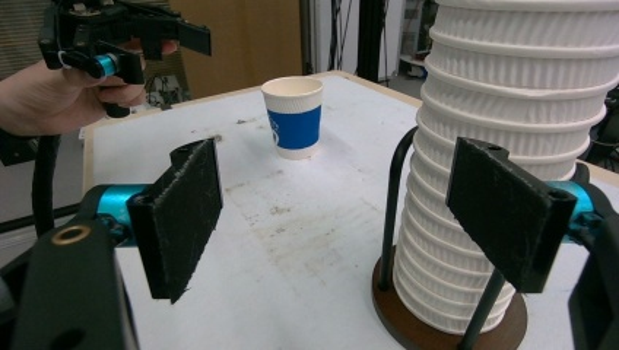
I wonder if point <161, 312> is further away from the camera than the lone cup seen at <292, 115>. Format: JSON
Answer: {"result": false}
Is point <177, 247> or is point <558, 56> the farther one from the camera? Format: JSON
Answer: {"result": "point <558, 56>"}
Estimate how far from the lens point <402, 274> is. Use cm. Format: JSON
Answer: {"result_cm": 22}
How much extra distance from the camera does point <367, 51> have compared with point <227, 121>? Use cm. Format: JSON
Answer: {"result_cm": 100}
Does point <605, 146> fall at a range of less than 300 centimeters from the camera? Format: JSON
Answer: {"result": true}
